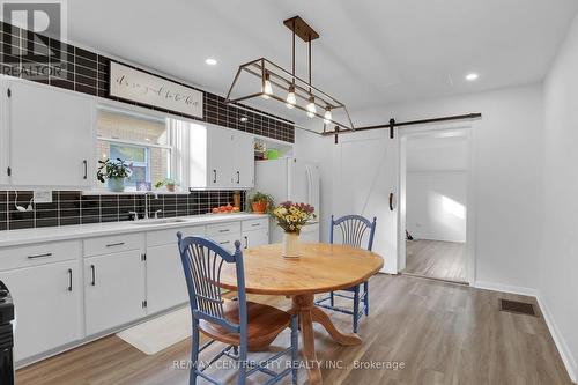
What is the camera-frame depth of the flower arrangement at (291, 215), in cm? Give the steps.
Edge pixels: (272, 215), (316, 215)
True span across the line of sight ≈ 33.8 cm
Span in the image = 316 − 272 = 44 px
Focal length ≈ 300 px
Distance = focal length × true span ÷ span in the image = 300 × 33.8 ÷ 44 = 230.5 cm
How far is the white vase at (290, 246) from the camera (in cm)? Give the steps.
Edge pixels: (291, 232), (291, 257)
True span across the line of sight ≈ 19.8 cm
Span in the image = 257 − 232 = 25 px
Distance = focal length × true span ÷ span in the image = 300 × 19.8 ÷ 25 = 237.6 cm
